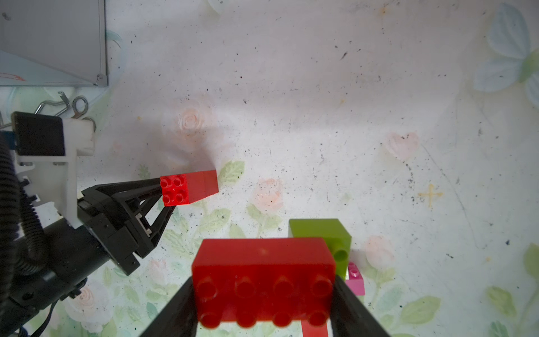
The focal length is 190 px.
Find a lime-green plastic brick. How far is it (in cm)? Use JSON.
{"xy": [328, 228], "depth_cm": 11.4}
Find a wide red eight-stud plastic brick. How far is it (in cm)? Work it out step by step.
Location: (259, 279)
Edge pixels: (193, 283), (333, 281)
Span in pixels = √((333 - 193)² + (283 - 281)²) = 140 px
True span ≈ 6.2 cm
Distance from the camera = focal length · true span / span in pixels = 190 · 6.2 / 140 = 8.4 cm
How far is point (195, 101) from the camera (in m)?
0.275
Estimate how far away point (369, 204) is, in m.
0.242
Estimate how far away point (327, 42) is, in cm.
23.5
